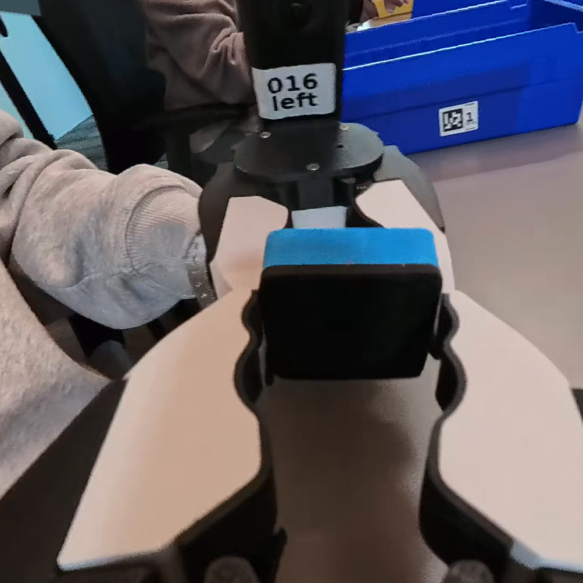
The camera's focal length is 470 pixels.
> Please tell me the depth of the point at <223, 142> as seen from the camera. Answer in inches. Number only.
44.3
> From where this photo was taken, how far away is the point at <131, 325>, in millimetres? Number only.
388
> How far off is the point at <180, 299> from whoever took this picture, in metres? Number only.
0.366
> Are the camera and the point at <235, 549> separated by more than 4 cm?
Yes
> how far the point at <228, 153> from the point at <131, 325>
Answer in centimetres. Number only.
80.6
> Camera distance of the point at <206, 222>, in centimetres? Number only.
20.2
